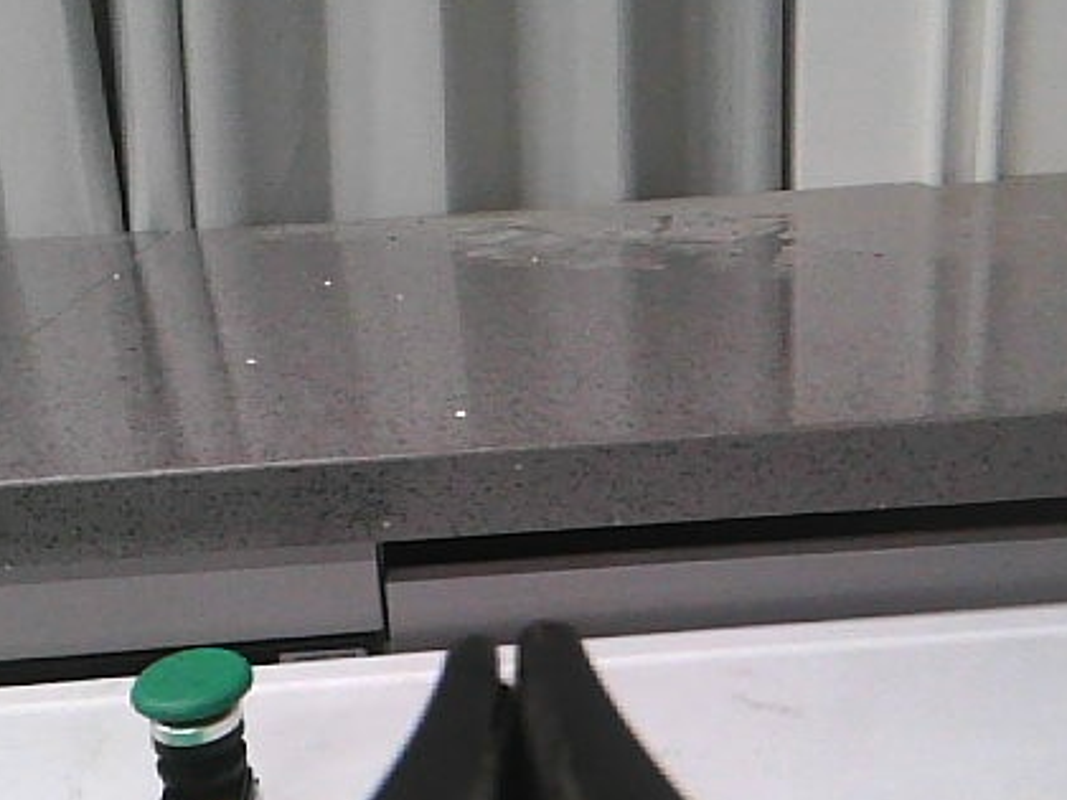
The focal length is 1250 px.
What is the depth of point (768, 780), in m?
0.458
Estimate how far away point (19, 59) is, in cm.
107.2
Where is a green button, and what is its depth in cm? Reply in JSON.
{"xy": [194, 686], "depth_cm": 40.1}
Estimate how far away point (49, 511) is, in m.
0.528
